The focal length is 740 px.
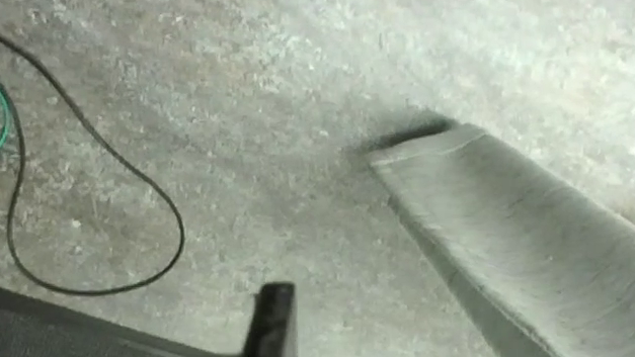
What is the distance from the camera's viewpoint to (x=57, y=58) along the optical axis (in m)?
1.228

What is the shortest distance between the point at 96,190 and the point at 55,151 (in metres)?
0.093

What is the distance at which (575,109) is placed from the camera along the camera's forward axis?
4.345 ft

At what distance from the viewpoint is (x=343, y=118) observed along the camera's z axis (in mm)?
1292

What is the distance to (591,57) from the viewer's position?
1.302 meters

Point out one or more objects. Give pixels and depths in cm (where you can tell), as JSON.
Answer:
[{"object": "curtain", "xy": [589, 291]}, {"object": "floor", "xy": [266, 29], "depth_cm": 124.4}]

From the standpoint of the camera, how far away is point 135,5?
1216mm

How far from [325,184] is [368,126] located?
0.416 ft

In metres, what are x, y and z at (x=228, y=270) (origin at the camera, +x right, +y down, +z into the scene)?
(-0.161, 0.168, 1.344)

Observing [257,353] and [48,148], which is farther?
[48,148]

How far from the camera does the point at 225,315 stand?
1.364 m

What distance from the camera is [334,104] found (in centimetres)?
128.5

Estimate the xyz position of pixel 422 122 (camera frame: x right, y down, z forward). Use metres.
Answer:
(0.186, -0.098, 1.307)

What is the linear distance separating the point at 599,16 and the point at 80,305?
1046 millimetres

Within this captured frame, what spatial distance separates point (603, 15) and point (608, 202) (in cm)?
34.5

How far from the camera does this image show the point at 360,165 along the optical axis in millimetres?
1316
